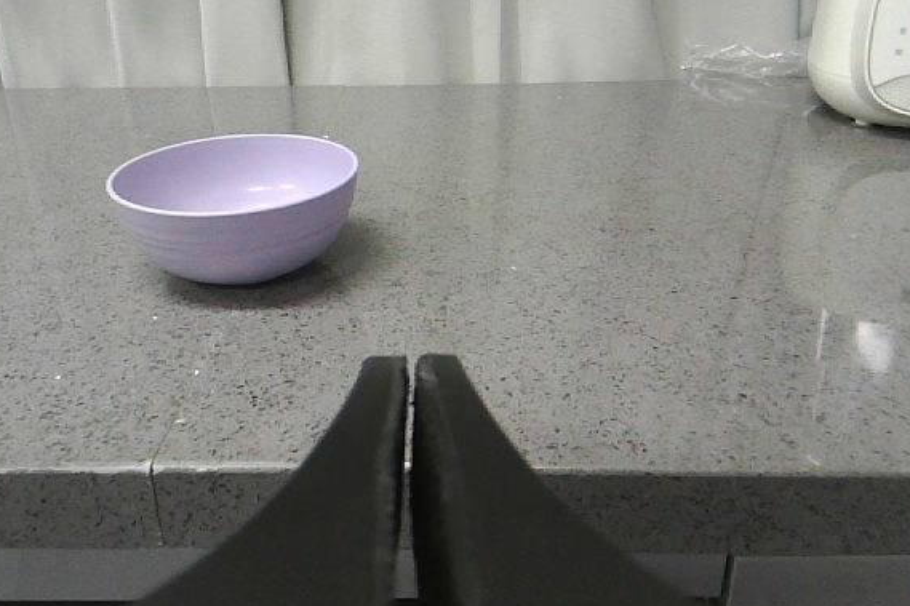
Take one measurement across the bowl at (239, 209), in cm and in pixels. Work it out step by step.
Physical size ≈ 11.2 cm
Edge pixels: (119, 209), (347, 209)
Apparent size = 347 − 119 = 228 px
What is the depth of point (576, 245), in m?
0.473
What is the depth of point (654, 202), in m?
0.537
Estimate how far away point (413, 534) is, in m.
0.112
